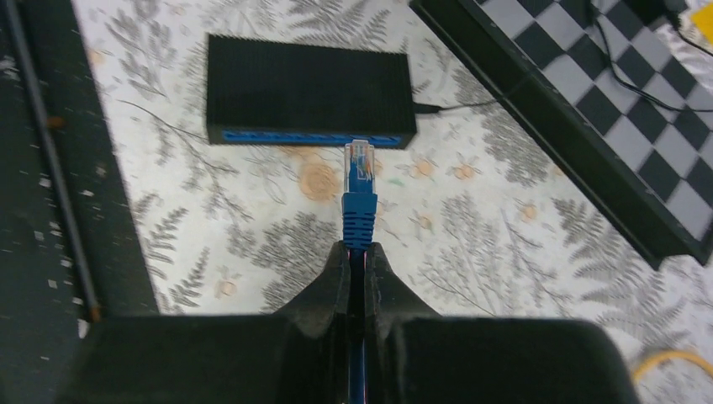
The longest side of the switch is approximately 13.6 centimeters.
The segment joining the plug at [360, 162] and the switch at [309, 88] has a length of 12.3 centimeters.
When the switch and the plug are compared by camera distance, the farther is the switch.
